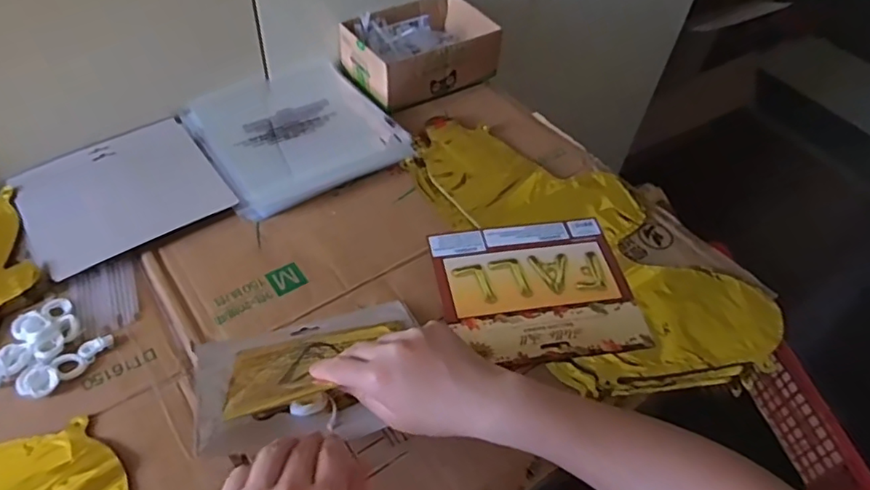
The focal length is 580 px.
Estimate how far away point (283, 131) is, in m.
0.71
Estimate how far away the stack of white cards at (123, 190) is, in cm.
64.3
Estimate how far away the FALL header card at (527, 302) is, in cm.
58.0
